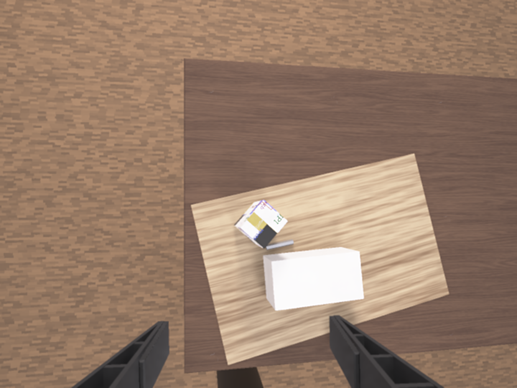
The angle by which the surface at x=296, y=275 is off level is 0 deg.
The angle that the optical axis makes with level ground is 80 deg.
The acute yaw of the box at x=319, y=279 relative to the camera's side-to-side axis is 5 deg.
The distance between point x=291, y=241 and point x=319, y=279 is 0.085 m.
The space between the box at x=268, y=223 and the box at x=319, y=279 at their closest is 0.027 m.
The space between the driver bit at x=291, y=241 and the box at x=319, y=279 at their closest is 0.008 m.
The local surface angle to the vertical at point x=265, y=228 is 90 deg.
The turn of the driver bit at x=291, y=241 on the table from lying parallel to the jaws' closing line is 10 deg.
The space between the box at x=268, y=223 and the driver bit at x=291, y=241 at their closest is 0.018 m.
